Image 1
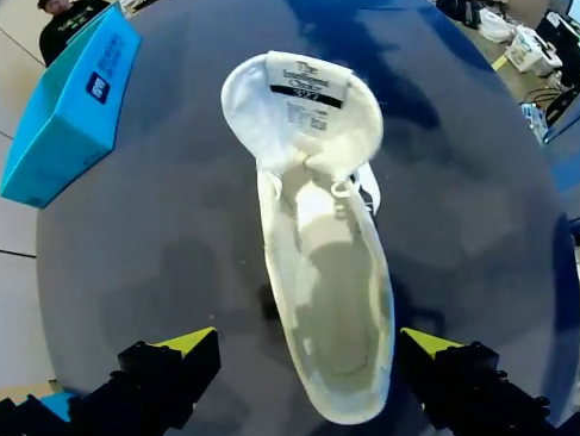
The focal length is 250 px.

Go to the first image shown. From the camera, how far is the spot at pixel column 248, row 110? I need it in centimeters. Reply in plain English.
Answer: The z-distance from the camera to the spot at pixel column 248, row 110 is 11.4 centimeters.
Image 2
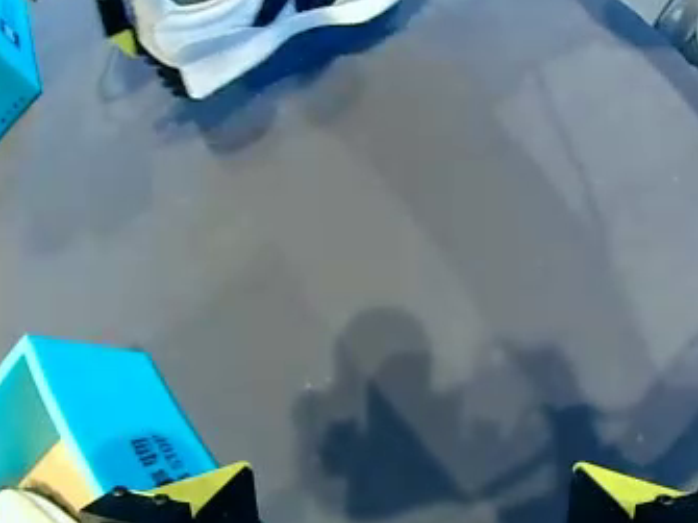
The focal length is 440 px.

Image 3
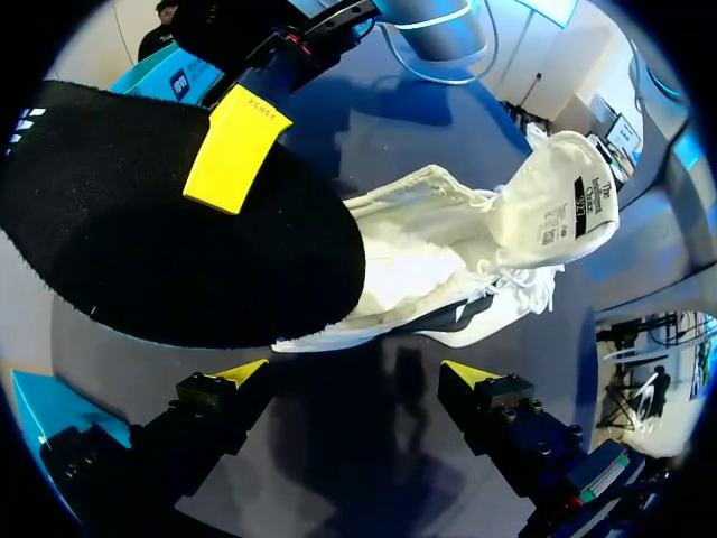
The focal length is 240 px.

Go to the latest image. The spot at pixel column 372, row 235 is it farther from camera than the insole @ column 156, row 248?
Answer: Yes
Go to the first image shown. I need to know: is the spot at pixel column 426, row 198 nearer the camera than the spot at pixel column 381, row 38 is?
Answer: Yes
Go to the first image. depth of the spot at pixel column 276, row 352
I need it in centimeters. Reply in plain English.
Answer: The camera is separated from the spot at pixel column 276, row 352 by 22.8 centimeters.
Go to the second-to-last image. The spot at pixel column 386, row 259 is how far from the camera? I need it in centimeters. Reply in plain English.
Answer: The range from the camera to the spot at pixel column 386, row 259 is 34.3 centimeters.
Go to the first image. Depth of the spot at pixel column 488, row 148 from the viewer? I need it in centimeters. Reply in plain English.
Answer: The camera is separated from the spot at pixel column 488, row 148 by 23.4 centimeters.
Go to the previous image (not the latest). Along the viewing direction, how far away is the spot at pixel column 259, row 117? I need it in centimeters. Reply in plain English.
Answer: Relative to the camera, the spot at pixel column 259, row 117 sits at a depth of 39.2 centimeters.
